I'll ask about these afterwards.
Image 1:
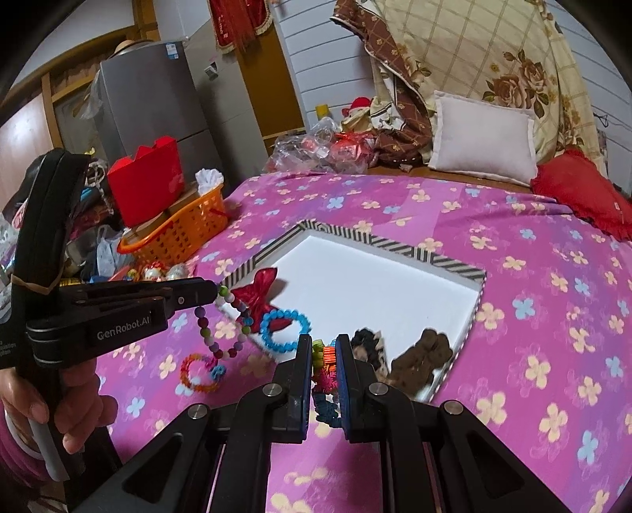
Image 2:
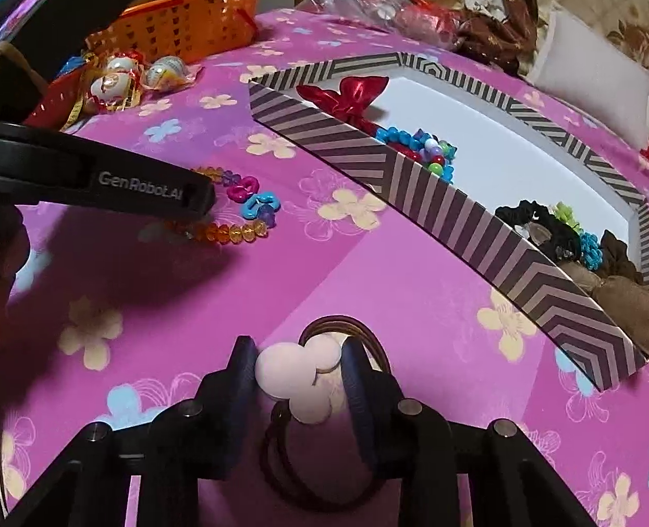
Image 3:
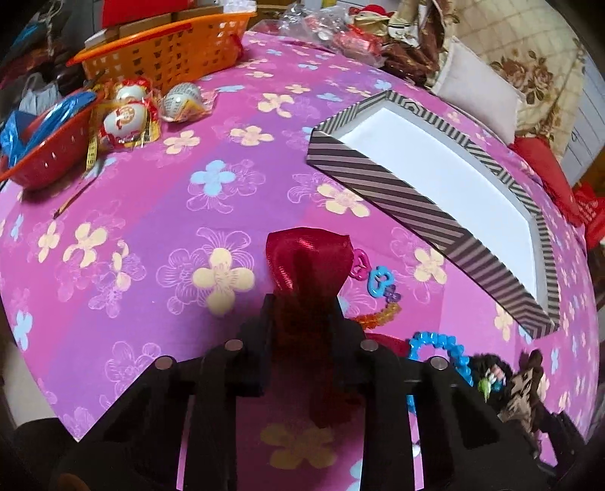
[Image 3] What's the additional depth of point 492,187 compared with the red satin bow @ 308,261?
It's 15.2 centimeters deeper.
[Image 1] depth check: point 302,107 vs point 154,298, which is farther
Point 302,107 sits farther back.
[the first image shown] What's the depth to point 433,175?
Maybe 69.4 centimeters.
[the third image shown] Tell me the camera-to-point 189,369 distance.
Around 6.9 centimeters.
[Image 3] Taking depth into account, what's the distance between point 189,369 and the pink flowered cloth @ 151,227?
Close to 11.8 centimeters.
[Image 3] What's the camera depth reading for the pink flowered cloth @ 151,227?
It's 14.5 centimeters away.
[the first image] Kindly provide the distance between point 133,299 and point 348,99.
Close to 121.4 centimeters.
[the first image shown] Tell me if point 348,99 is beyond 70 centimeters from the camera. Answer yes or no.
Yes.
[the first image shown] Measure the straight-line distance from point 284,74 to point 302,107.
About 23.1 centimeters apart.
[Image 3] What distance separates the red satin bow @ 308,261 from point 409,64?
85.8 centimeters or so.
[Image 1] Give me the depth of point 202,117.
It's roughly 109.9 centimeters from the lens.
